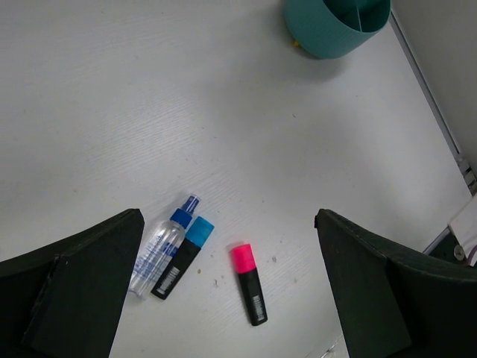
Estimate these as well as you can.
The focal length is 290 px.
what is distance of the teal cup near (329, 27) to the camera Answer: approximately 40.5 cm
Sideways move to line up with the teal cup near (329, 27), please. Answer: right: 13.1 cm
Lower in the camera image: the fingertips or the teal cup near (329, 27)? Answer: the fingertips
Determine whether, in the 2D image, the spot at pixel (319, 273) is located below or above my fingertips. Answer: below
